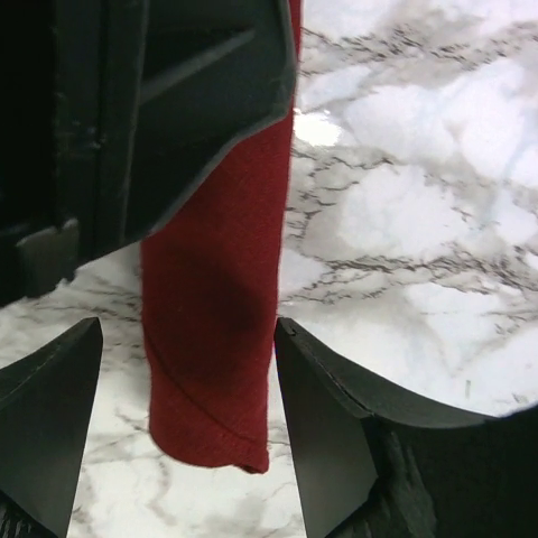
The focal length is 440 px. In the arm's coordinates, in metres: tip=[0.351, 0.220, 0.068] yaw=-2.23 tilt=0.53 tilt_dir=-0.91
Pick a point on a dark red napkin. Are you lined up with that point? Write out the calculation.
Dark red napkin: at (210, 266)
Spot straight below the gripper: (182, 309)
Error right in the picture ≈ 0.010 m
Error up in the picture ≈ 0.018 m
Picture right, in the arm's axes = (cos(yaw), sin(yaw)) = (cos(-2.23), sin(-2.23)) = (-0.612, -0.790)
Picture up, in the arm's axes = (-sin(yaw), cos(yaw)) = (0.790, -0.612)
Move = error right · picture right + error up · picture up = 0.010 · (-0.612, -0.790) + 0.018 · (0.790, -0.612) = (0.008, -0.019) m
Goal = tip + move = (0.351, 0.220) + (0.008, -0.019) = (0.359, 0.201) m
Length of the move = √(0.008² + (-0.019)²) = 0.021 m
Lined up (within 0.02 m)? 0.021 ≥ 0.02, so no
